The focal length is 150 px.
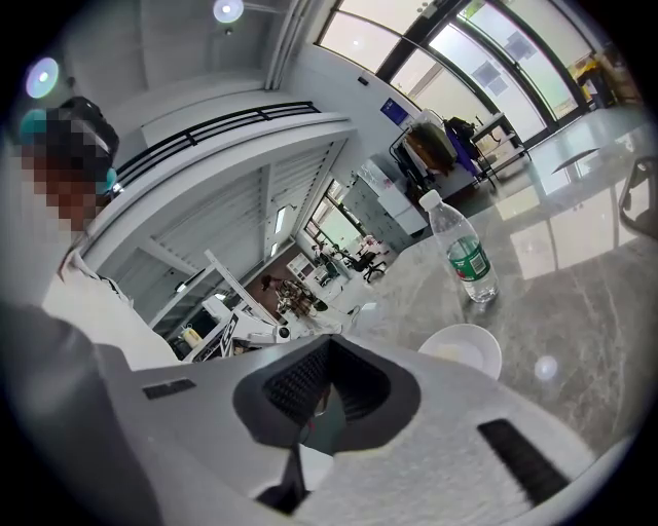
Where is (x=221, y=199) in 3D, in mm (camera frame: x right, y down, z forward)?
(-1879, -1046, 2252)

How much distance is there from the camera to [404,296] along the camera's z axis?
1.641 ft

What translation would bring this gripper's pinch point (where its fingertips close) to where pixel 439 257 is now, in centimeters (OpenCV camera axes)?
(39.7, -6.5, 39.0)

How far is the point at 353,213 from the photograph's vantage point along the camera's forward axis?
3979mm

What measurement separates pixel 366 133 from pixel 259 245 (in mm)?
4218

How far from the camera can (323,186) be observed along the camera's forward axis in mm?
4601

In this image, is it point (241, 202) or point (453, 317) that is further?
point (241, 202)

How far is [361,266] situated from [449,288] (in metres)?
3.685

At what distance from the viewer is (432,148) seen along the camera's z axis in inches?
76.87

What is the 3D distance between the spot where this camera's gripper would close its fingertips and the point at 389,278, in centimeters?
64.0

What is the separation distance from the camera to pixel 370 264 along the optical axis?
4.033 m

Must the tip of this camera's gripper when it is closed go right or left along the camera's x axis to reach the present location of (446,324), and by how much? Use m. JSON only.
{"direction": "right", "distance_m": 0.266}

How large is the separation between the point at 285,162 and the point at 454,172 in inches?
126.47

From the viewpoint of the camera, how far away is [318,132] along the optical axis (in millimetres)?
2251

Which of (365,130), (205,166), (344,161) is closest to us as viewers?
(205,166)

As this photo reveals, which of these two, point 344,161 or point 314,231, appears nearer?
point 344,161

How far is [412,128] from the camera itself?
202.1cm

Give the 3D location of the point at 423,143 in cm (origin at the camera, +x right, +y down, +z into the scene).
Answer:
(151.9, -194.7, 199.5)

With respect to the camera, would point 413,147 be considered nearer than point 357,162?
Yes

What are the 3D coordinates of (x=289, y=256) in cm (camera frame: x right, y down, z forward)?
(-128.3, -13.6, 468.8)

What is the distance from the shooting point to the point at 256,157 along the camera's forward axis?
1.704 meters

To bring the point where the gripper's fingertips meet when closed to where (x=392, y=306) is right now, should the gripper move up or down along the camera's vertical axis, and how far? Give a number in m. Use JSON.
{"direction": "down", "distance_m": 0.107}

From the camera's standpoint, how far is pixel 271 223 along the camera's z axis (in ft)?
14.056

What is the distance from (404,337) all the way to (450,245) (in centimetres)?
26.4

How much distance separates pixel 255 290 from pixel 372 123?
5.189m

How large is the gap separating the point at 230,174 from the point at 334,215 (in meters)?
3.390

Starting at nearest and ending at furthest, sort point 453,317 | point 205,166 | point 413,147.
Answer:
point 453,317
point 205,166
point 413,147
